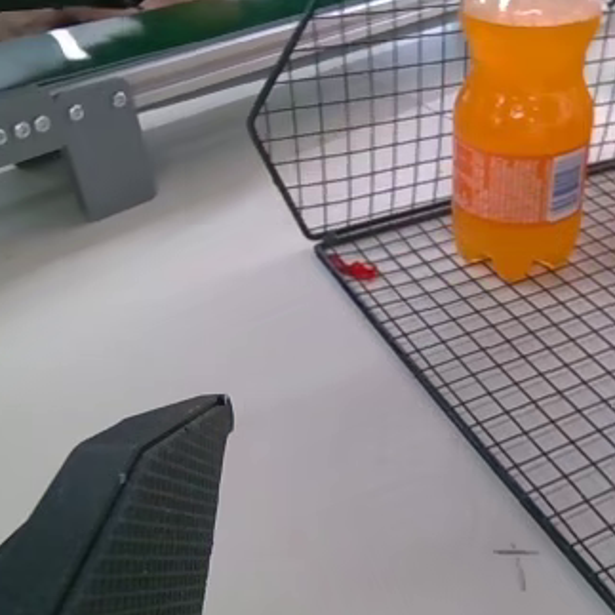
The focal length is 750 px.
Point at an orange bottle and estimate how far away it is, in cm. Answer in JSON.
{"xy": [532, 6], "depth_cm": 29.3}
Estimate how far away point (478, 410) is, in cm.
28.7
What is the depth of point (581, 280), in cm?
35.3
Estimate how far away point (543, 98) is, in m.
0.311
